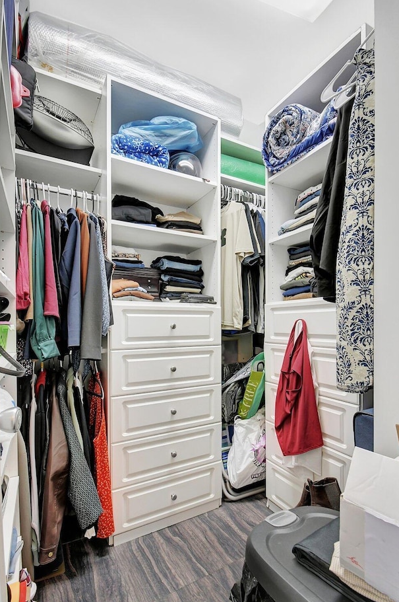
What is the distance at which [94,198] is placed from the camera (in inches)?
69.6

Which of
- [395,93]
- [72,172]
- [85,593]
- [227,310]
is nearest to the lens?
[395,93]

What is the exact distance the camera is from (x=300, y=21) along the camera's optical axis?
5.62 feet

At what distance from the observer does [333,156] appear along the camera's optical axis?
3.43 ft

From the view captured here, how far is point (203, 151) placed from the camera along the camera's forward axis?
211 cm

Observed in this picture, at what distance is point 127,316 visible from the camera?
5.37 ft

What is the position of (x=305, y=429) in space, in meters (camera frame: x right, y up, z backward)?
(0.52, -0.62, -1.53)

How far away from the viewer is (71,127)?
1.60m

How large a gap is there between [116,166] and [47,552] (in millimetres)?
1831

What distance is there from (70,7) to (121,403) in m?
2.12

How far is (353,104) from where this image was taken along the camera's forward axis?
2.78 feet

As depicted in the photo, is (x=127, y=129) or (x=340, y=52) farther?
(x=127, y=129)

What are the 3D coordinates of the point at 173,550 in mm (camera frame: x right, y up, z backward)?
(-128, -1210, -1545)

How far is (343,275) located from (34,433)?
1.42m

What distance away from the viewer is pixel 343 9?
162 centimetres

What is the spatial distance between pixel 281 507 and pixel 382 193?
1.82 meters

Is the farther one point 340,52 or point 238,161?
point 238,161

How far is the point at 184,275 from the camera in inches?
79.5

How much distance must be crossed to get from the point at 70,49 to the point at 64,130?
0.46 m

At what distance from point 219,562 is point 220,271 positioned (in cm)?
150

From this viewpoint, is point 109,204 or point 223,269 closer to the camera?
point 109,204

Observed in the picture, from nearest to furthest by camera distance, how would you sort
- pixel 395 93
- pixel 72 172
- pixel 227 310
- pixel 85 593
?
pixel 395 93
pixel 85 593
pixel 72 172
pixel 227 310

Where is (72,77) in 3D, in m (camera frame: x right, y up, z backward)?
(-0.70, 1.24, -1.71)
